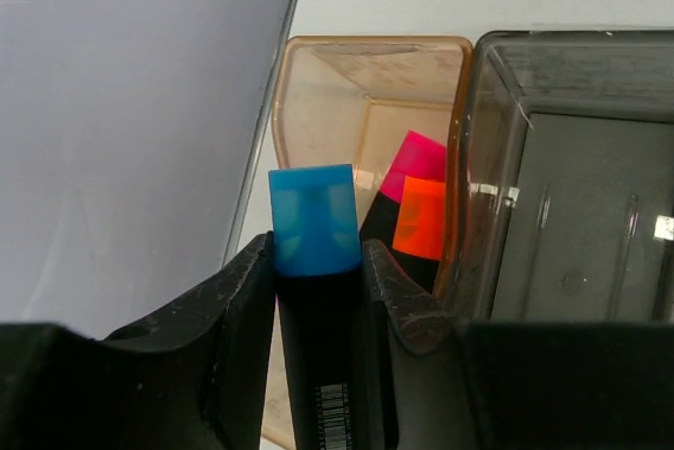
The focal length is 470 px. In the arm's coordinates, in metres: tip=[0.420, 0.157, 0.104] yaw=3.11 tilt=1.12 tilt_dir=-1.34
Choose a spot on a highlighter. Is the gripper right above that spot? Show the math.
Highlighter: pixel (316, 239)
Where the gripper would land: (320, 249)
Error right in the image: about 0.008 m
Error up in the image: about 0.001 m
Image right, in the arm's axes = (cos(yaw), sin(yaw)) = (cos(3.11), sin(3.11)) = (-1.000, 0.032)
Image up, in the arm's axes = (-sin(yaw), cos(yaw)) = (-0.032, -1.000)
Move = error right * image right + error up * image up = 0.008 * (-1.000, 0.032) + 0.001 * (-0.032, -1.000) = (-0.008, -0.001) m
New position = tip + move = (0.420, 0.157) + (-0.008, -0.001) = (0.412, 0.156) m
Distance to move = sqrt((-0.008)^2 + (-0.001)^2) = 0.008 m
Lined up (within 0.02 m)? 0.008 < 0.02, so yes
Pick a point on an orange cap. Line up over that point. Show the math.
Orange cap: pixel (419, 234)
Where the gripper would land: (320, 249)
Error right in the image: about 0.011 m
Error up in the image: about 0.009 m
Image right, in the arm's axes = (cos(yaw), sin(yaw)) = (cos(3.11), sin(3.11)) = (-1.000, 0.032)
Image up, in the arm's axes = (-sin(yaw), cos(yaw)) = (-0.032, -1.000)
Move = error right * image right + error up * image up = 0.011 * (-1.000, 0.032) + 0.009 * (-0.032, -1.000) = (-0.011, -0.009) m
New position = tip + move = (0.420, 0.157) + (-0.011, -0.009) = (0.409, 0.148) m
Distance to move = sqrt((-0.011)^2 + (-0.009)^2) = 0.014 m
Lined up already (within 0.02 m)? 0.014 < 0.02, so yes
